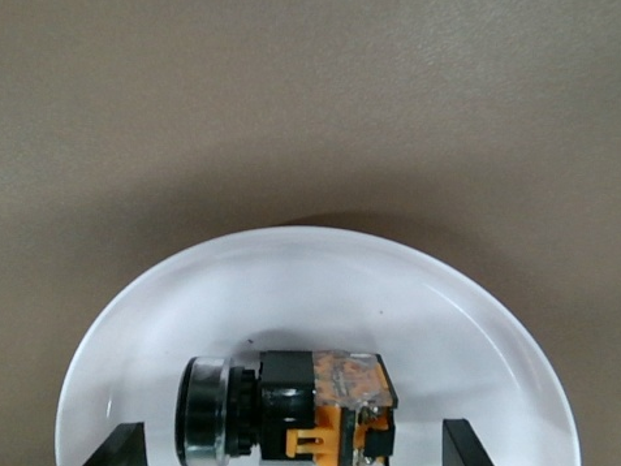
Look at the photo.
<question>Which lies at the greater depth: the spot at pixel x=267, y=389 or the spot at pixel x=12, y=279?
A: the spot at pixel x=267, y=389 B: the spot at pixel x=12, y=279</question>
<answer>B</answer>
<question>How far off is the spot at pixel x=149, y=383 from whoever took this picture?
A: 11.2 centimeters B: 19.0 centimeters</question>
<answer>B</answer>
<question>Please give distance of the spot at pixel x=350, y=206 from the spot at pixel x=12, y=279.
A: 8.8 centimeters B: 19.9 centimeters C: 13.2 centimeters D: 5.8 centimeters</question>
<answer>C</answer>
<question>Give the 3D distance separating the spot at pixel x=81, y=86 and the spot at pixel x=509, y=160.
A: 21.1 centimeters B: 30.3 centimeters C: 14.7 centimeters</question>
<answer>C</answer>
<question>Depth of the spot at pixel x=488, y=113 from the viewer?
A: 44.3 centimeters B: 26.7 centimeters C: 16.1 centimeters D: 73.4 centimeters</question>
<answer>C</answer>
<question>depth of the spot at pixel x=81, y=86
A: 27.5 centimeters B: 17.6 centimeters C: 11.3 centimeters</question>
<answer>B</answer>
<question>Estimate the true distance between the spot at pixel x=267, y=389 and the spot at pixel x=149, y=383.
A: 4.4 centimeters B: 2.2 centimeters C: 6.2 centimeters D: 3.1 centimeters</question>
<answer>C</answer>
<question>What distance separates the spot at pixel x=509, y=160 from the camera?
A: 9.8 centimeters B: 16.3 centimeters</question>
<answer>B</answer>
